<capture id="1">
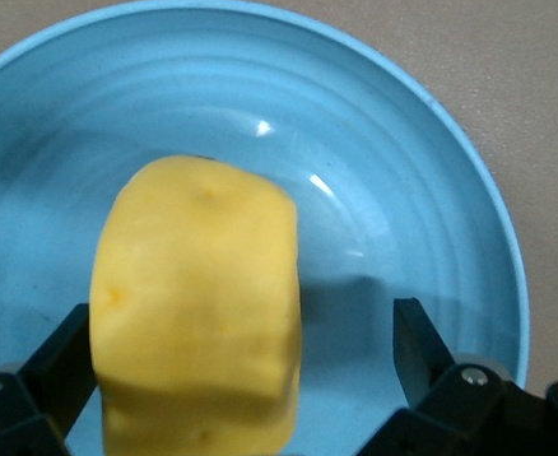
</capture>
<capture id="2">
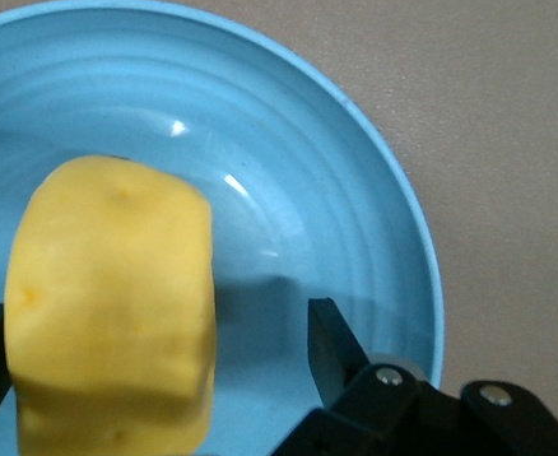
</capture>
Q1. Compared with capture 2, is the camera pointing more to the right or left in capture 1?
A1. Left.

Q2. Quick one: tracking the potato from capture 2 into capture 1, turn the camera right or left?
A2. Right.

